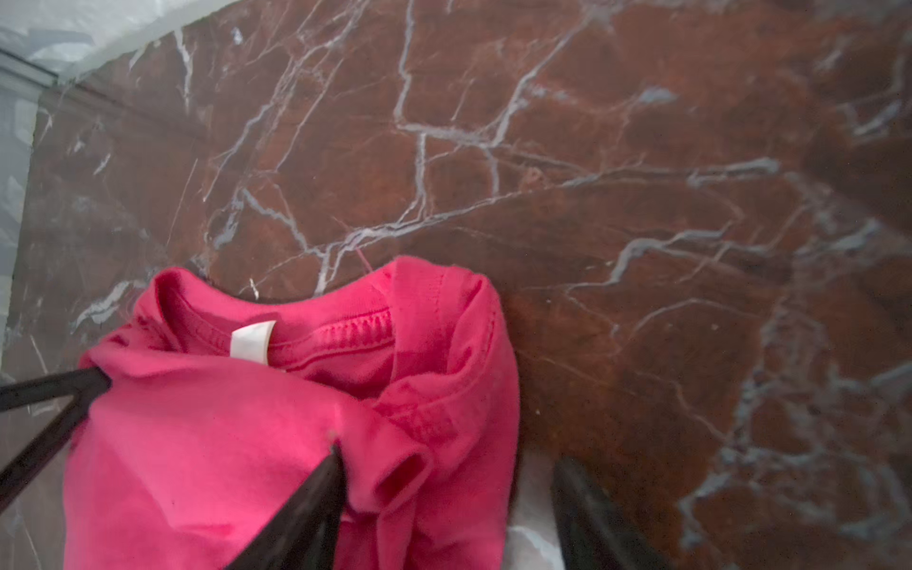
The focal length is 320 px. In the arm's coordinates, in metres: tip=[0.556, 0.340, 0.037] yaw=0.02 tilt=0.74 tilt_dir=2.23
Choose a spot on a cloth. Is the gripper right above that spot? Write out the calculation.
Cloth: at (362, 349)
Spot straight below the gripper: (440, 470)
Error right in the picture ≈ -0.036 m
Error up in the picture ≈ 0.032 m
Picture right, in the arm's axes = (cos(yaw), sin(yaw)) = (cos(0.02), sin(0.02)) = (1.000, 0.020)
Picture up, in the arm's axes = (-sin(yaw), cos(yaw)) = (-0.020, 1.000)
Move = error right × picture right + error up × picture up = -0.036 × (1.000, 0.020) + 0.032 × (-0.020, 1.000) = (-0.037, 0.031) m
Goal = tip + move = (0.556, 0.340) + (-0.037, 0.031) = (0.519, 0.371) m
Length of the move = √((-0.037)² + 0.031²) = 0.048 m
Lined up (within 0.02 m)? 0.048 ≥ 0.02, so no
